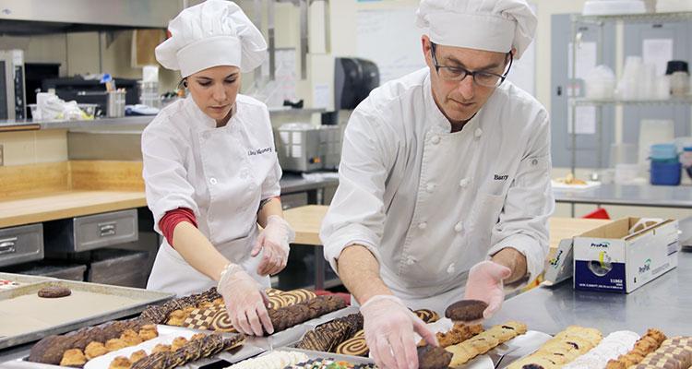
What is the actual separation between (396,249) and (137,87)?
165 inches

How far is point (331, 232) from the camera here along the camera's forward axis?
222 centimetres

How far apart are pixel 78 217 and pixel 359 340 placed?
2.85 meters

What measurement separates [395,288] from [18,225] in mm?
2266

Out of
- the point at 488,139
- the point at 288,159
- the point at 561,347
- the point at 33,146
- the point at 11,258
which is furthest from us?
the point at 288,159

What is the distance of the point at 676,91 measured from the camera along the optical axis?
240 inches

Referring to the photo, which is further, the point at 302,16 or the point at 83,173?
the point at 302,16

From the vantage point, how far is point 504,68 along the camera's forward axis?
7.22ft

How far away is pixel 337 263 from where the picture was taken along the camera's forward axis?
2137 mm

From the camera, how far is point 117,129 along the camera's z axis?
18.1 ft

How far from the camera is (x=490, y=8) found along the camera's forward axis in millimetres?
2156

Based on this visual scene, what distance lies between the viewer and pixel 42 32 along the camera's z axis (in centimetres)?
658

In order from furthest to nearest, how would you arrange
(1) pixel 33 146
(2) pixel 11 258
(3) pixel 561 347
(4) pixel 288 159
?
(4) pixel 288 159
(1) pixel 33 146
(2) pixel 11 258
(3) pixel 561 347

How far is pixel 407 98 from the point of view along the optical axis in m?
2.39

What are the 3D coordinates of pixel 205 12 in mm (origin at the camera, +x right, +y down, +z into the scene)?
(-435, -532, 2820)

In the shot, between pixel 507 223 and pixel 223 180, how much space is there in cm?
93

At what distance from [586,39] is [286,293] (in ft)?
19.7

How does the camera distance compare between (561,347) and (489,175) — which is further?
(489,175)

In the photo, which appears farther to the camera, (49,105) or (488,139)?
(49,105)

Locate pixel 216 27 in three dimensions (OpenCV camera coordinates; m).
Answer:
(-0.40, -0.48, 2.78)

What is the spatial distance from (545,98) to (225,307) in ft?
20.6

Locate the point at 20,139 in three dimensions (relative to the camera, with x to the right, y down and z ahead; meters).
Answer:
(-1.79, -0.25, 5.02)

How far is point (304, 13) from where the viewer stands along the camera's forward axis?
6406 mm
